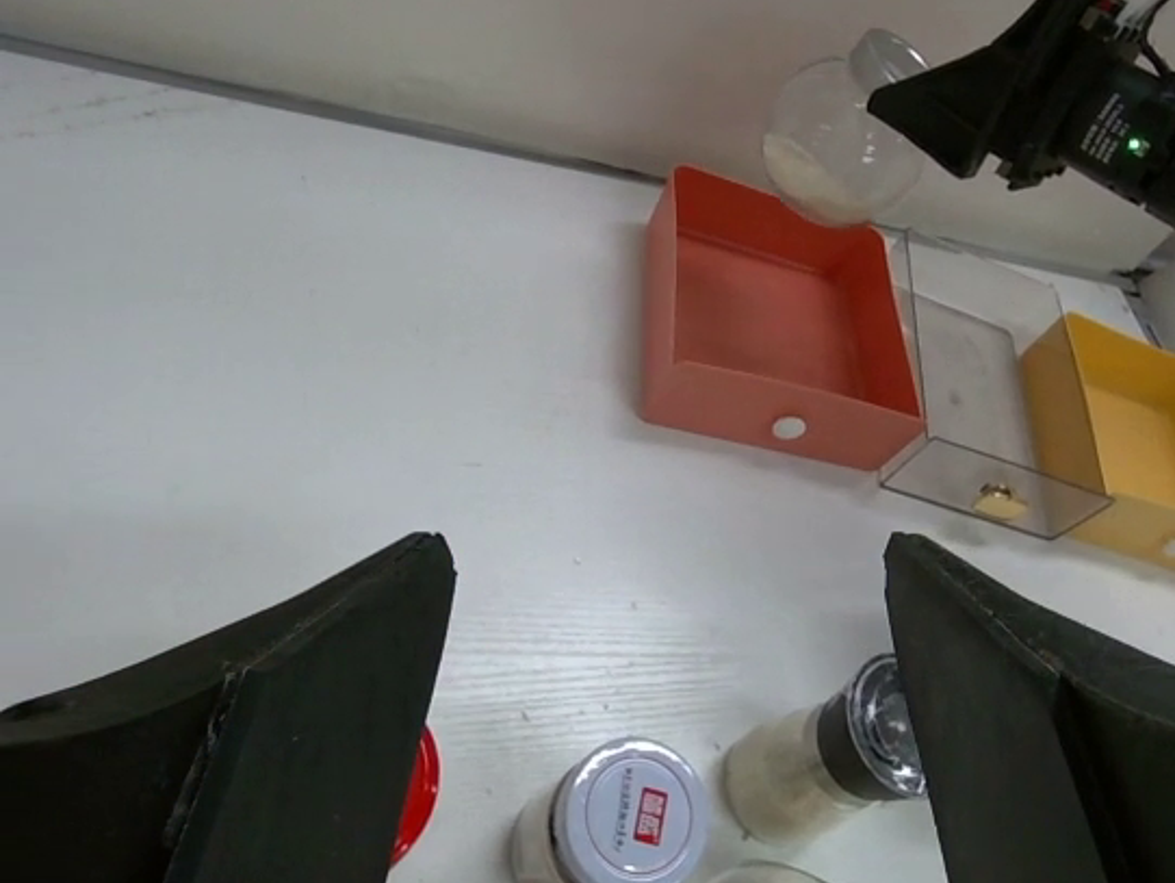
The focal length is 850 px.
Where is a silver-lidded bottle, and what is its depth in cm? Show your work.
Pixel: (811, 769)
Endpoints: (803, 710), (844, 818)
Apparent size = √((844 − 803)² + (818 − 710)²) = 116 px
Actual size ≈ 5.2 cm
Distance = focal length × actual size / apparent size = 850 × 5.2 / 116 = 38.1 cm
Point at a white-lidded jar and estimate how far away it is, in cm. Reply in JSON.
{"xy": [614, 836], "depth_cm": 32.4}
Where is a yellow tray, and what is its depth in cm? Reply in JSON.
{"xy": [1158, 417], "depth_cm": 80.4}
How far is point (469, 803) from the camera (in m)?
0.40
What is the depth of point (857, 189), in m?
0.51
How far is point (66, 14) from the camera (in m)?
0.52
